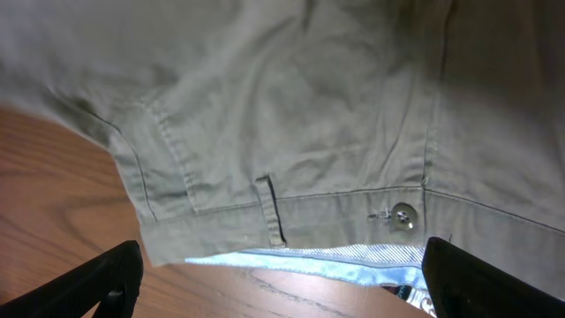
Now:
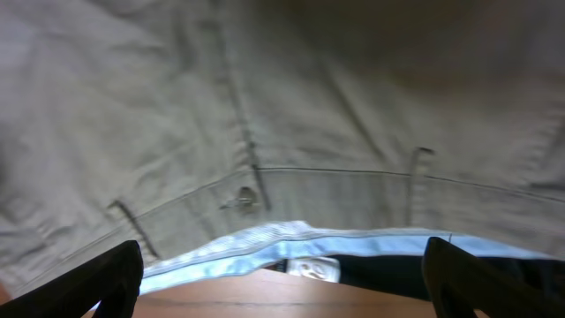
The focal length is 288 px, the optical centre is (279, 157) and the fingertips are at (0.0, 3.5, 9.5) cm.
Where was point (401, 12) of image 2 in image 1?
out of view
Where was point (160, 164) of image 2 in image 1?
[325, 156]
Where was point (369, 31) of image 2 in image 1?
out of view
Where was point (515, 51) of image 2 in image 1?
out of view
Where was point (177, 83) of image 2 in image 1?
[374, 83]
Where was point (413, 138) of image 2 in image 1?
out of view
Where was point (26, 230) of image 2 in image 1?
[174, 174]
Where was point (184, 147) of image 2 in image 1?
[356, 146]
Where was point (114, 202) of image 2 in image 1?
[264, 177]
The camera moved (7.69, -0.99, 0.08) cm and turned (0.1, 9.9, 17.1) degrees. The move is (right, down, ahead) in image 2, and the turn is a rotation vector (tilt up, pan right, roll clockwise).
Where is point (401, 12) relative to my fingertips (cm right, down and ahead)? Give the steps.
In image 1: out of view, so can't triangulate
Estimated depth ≈ 16.4 cm
Right of the camera ≈ 7.0 cm
Down from the camera ≈ -8.4 cm
From the fingertips = (right, down, depth) − fingertips = (7.0, -8.4, 16.4) − (0.0, 3.5, 9.5) = (7.0, -11.9, 6.9) cm
Between the fingers? no
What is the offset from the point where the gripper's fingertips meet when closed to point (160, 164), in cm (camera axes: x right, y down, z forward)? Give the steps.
In image 1: (325, 156)
Lens distortion: small
Without the rotation = (325, 156) rotated by (-0.1, -9.9, -17.1) degrees = (273, 151)
Disparity in x = 273 − 160 = 113 px
Pixels from centre = 273 − 279 = -6 px
Depth = (focal length × move right − pixels from centre × move ahead) ÷ disparity = (288 × 7.69 − (-6) × 0.08) ÷ 113 = (2214.72 − (-0.48)) ÷ 113 = 2215.2 ÷ 113 = 19.6 cm
Right of the camera = (x − centre x) × depth ÷ focal length = (160 − 279) × 19.6 ÷ 288 = -8.1 cm
Down from the camera = (y − centre y) × depth ÷ focal length = (164 − 157) × 19.6 ÷ 288 = 0.5 cm
From the fingertips = (right, down, depth) − fingertips = (-8.1, 0.5, 19.6) − (0.0, 3.5, 9.5) = (-8.1, -3.0, 10.1) cm
Between the fingers? no
